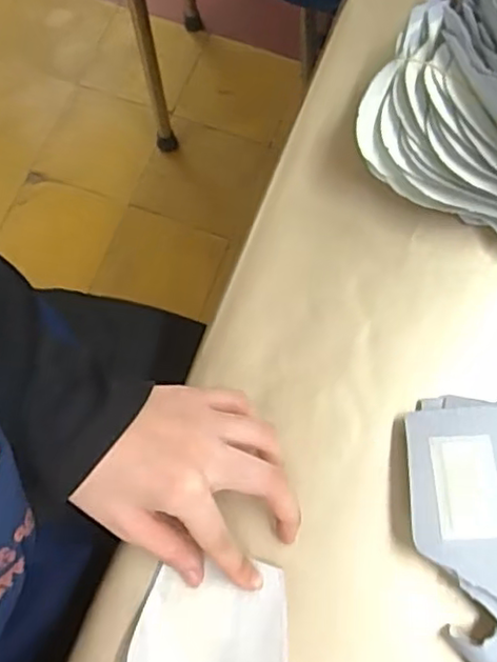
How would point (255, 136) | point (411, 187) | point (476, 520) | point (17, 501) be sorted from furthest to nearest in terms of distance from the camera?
point (255, 136), point (411, 187), point (476, 520), point (17, 501)

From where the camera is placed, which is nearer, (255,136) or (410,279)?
(410,279)

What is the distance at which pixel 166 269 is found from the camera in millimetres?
1168

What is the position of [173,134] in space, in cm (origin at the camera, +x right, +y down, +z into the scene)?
(-13.3, -35.3, 122.1)

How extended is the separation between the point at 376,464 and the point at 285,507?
0.064m

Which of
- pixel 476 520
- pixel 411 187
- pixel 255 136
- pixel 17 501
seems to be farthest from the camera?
pixel 255 136

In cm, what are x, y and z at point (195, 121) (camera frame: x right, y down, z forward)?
(-9.5, -38.1, 123.2)

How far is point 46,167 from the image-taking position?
1251 mm

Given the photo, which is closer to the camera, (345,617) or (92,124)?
(345,617)

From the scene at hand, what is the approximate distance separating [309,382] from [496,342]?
0.391 feet

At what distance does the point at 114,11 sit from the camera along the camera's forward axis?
126.0 centimetres

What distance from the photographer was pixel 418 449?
38.4 cm

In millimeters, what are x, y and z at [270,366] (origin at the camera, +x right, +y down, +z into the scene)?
(14, 22, 422)

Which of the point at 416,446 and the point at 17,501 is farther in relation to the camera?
the point at 416,446

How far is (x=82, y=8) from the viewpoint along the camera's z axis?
128.4 cm

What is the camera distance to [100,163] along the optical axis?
123.2cm

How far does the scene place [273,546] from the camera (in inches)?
15.57

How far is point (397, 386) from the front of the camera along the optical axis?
41.0 centimetres

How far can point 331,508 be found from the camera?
0.396m

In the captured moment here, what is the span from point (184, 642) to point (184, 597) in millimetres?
23

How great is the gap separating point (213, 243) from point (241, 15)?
412 millimetres

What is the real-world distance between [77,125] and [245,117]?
307 mm

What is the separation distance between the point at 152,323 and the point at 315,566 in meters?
0.265
